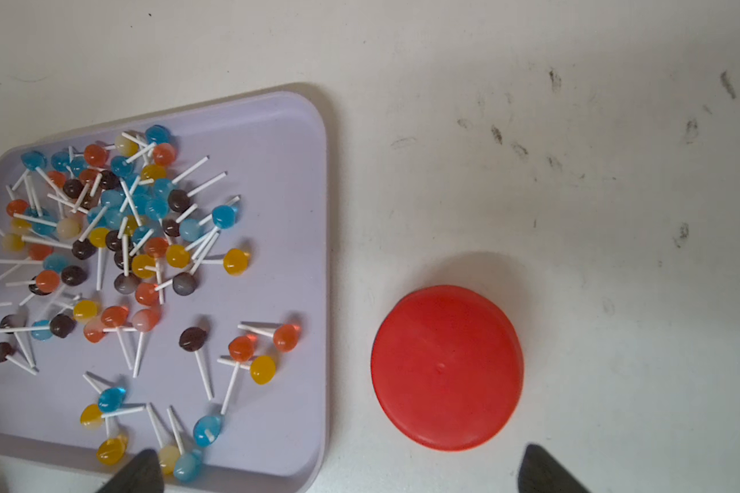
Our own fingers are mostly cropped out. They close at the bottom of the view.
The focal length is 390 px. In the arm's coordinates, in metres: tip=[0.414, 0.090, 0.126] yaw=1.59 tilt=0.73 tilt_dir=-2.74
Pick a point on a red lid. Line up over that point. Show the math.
Red lid: pixel (447, 366)
Where the gripper would land: (392, 411)
Error right in the image ~ 0.024 m
Error up in the image ~ 0.020 m
Image right, in the arm's axes = (cos(yaw), sin(yaw)) = (cos(1.59), sin(1.59)) = (-0.019, 1.000)
Image up, in the arm's axes = (-sin(yaw), cos(yaw)) = (-1.000, -0.019)
Move = error right * image right + error up * image up = 0.024 * (-0.019, 1.000) + 0.020 * (-1.000, -0.019) = (-0.020, 0.024) m
Goal = tip + move = (0.414, 0.090) + (-0.020, 0.024) = (0.394, 0.114) m
Distance to move = sqrt((-0.020)**2 + 0.024**2) = 0.031 m
Lined up before moving (within 0.02 m)? 0.031 >= 0.02, so no
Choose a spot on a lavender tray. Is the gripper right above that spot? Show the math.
Lavender tray: pixel (295, 155)
Where the gripper would land: (392, 411)
Error right in the image ~ -0.061 m
Error up in the image ~ 0.136 m
Image right, in the arm's axes = (cos(yaw), sin(yaw)) = (cos(1.59), sin(1.59)) = (-0.019, 1.000)
Image up, in the arm's axes = (-sin(yaw), cos(yaw)) = (-1.000, -0.019)
Move = error right * image right + error up * image up = -0.061 * (-0.019, 1.000) + 0.136 * (-1.000, -0.019) = (-0.135, -0.064) m
Goal = tip + move = (0.414, 0.090) + (-0.135, -0.064) = (0.279, 0.026) m
Distance to move = sqrt((-0.135)**2 + (-0.064)**2) = 0.149 m
Lined up (within 0.02 m)? 0.149 >= 0.02, so no
